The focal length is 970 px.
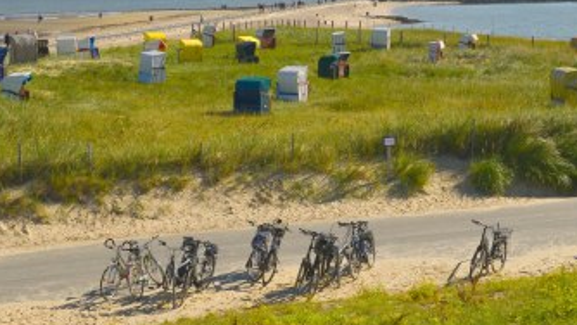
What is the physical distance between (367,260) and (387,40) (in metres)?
48.8

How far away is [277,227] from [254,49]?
4135 cm

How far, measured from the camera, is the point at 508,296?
697 inches

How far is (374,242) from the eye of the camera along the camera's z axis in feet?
74.5

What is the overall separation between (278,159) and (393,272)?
787 centimetres

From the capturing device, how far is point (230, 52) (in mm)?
66217

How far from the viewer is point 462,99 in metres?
40.9

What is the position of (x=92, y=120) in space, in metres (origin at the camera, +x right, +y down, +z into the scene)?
(-6.61, -1.47, 33.98)

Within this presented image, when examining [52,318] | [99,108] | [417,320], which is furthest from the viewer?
[99,108]

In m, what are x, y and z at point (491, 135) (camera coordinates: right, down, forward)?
(6.32, -0.81, 29.94)

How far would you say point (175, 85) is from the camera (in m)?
48.6

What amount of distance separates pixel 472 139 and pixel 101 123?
12453 millimetres

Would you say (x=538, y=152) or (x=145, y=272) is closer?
(x=145, y=272)

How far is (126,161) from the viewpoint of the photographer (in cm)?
2744

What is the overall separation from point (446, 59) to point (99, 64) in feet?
70.8

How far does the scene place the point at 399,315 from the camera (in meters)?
16.5

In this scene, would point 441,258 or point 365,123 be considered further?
point 365,123

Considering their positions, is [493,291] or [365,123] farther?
[365,123]

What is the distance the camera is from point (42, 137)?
99.9 ft

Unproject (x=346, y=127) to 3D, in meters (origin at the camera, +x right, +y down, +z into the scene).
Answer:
(1.85, -1.13, 31.08)

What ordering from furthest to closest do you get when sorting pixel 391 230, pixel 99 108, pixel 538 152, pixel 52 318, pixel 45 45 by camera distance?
pixel 45 45 > pixel 99 108 > pixel 538 152 > pixel 391 230 > pixel 52 318

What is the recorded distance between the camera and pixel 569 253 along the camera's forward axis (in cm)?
2204

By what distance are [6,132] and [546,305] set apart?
1955 cm
